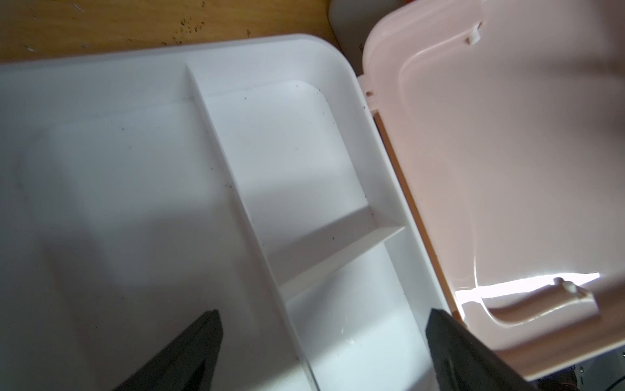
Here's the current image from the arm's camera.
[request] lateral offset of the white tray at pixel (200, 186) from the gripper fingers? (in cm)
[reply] Left by 6.1cm
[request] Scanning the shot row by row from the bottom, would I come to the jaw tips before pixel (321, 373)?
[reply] No
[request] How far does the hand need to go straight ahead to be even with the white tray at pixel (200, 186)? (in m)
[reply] 0.040m
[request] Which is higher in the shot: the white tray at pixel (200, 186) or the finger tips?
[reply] The white tray at pixel (200, 186)
